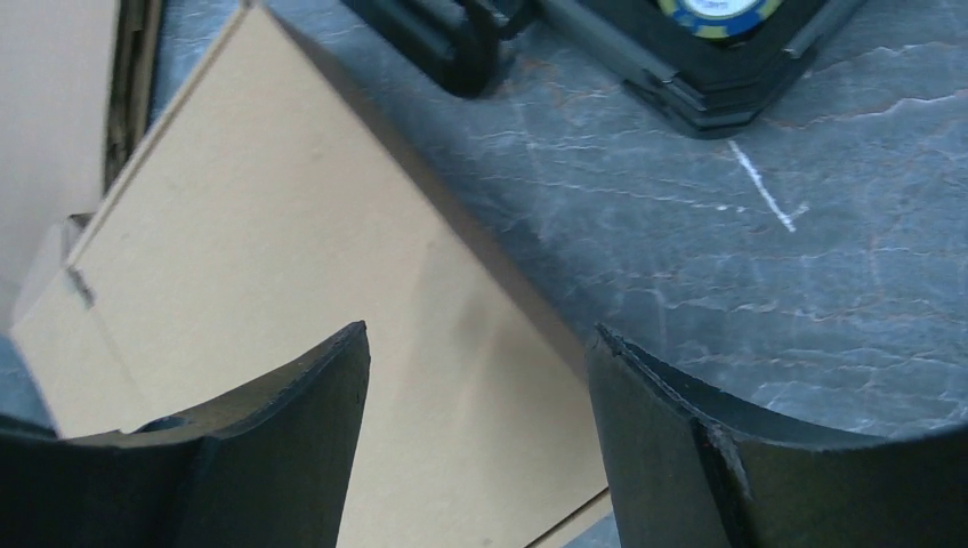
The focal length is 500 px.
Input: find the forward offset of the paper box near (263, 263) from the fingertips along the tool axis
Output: 0.061 m
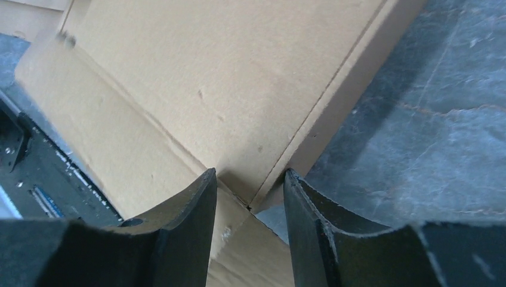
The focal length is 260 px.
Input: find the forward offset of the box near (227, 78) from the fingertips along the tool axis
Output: 0.049 m
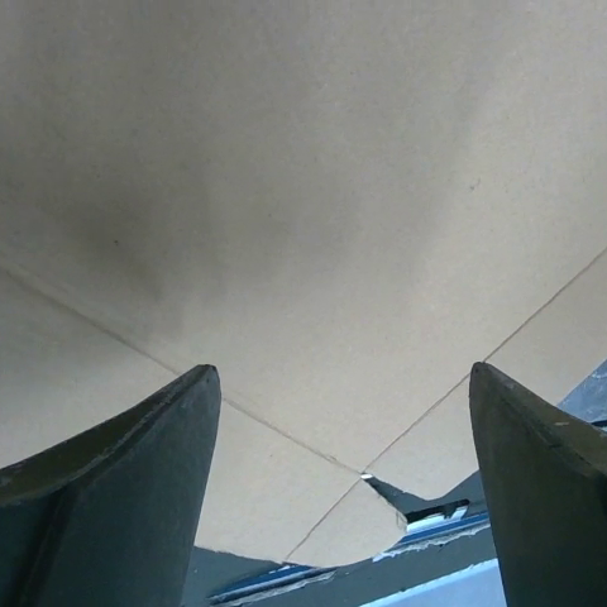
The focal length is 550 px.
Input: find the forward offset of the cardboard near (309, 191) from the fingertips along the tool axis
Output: 0.058 m
